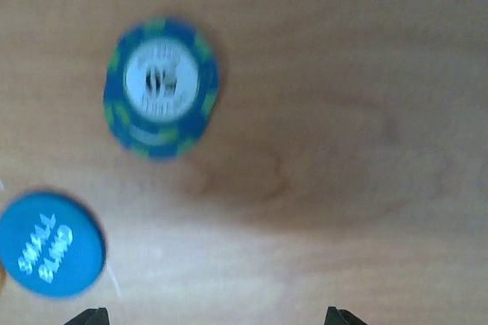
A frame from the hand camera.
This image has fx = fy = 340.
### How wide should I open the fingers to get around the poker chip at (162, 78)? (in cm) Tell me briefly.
Just about 4.0 centimetres.

